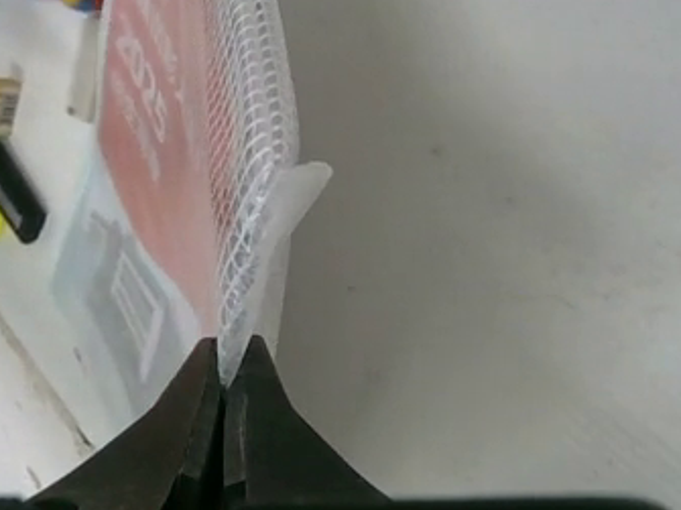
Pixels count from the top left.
checking depth order, point x=539, y=53 or point x=293, y=11 nearer the camera? -> point x=539, y=53
depth from camera for point x=47, y=200
In cm, please. -> 44.6cm
distance camera point x=62, y=248
In cm, please. -> 43.7cm
Tell me the distance between point x=293, y=11 and point x=47, y=200. In cm, please. -> 20.1cm
Tell me the distance from the viewpoint to point x=244, y=468. In cm, please. -> 8.5cm
